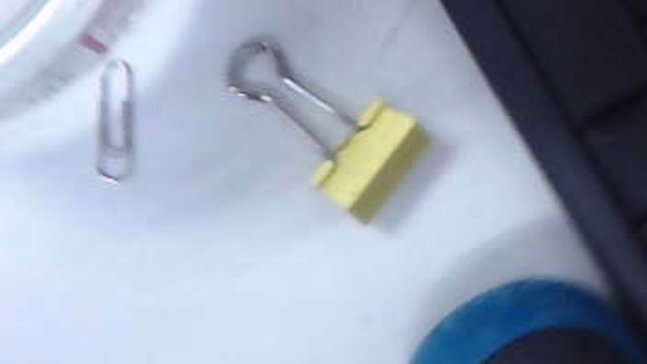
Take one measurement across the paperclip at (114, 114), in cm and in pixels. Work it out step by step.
Actual span ≈ 2.9 cm
Endpoints: (114, 59), (114, 182)
Span in the image = 182 − 59 = 123 px
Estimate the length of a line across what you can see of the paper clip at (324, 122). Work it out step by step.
Actual span ≈ 5.0 cm
Endpoints: (233, 52), (399, 180)
Span in the image = √((399 − 233)² + (180 − 52)²) = 210 px
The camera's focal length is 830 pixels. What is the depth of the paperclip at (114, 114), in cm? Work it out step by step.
Depth = focal length × actual span ÷ span in the image = 830 × 2.9 ÷ 123 = 19.6 cm
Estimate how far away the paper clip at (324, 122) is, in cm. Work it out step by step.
Depth = focal length × actual span ÷ span in the image = 830 × 5.0 ÷ 210 = 19.8 cm
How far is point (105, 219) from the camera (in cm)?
19.4
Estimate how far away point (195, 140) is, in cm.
19.7
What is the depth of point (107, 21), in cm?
19.8
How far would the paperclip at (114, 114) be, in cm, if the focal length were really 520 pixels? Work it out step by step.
Depth = focal length × actual span ÷ span in the image = 520 × 2.9 ÷ 123 = 12.3 cm
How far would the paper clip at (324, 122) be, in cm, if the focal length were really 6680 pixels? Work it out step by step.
Depth = focal length × actual span ÷ span in the image = 6680 × 5.0 ÷ 210 = 159.0 cm
